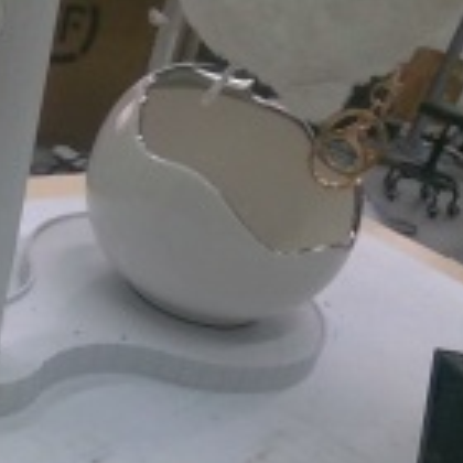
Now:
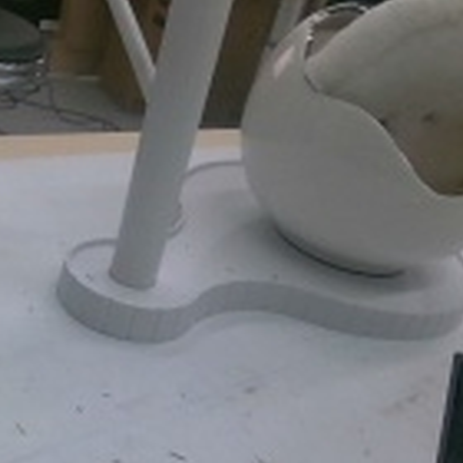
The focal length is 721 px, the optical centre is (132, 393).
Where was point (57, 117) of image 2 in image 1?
out of view
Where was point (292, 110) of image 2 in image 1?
[129, 172]
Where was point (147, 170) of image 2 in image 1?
out of view
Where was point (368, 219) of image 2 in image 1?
[211, 278]
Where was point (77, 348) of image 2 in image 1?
out of view
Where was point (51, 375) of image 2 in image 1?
out of view
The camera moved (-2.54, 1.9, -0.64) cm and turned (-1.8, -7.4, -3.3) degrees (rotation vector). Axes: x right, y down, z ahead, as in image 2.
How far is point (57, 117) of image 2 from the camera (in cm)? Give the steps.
Same point in image 1: out of view, so can't triangulate
Depth ≈ 251.8 cm
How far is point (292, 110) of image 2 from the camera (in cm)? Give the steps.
Same point in image 1: (129, 172)
Lens distortion: small
With the camera's turn undone = (129, 172) rotated by (1.8, 7.4, 3.3) degrees = (237, 148)
Shift in x = 237 − 292 = -55 px
Pixels from centre = 237 − 132 = 105 px
Depth = (focal length × move right − pixels from centre × move ahead) ÷ shift = (721 × (-2.54) − 105 × (-0.64)) ÷ (-55) = (-1831.34 − (-67.2)) ÷ (-55) = -1764.14 ÷ (-55) = 32.1 cm
